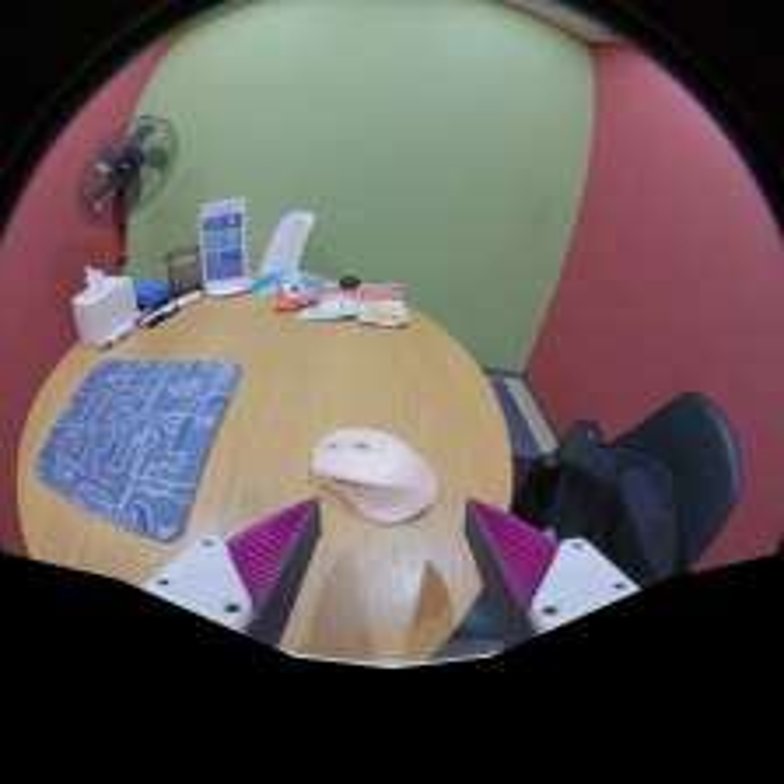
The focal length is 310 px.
1. Not the length, the width: how wide is the mouse @ (379, 474)?
2.6 inches.
2. What depth would a depth sensor at the camera report for the mouse @ (379, 474)?
9.3 inches.
3. How long is the mouse @ (379, 474) physically?
4.2 inches.
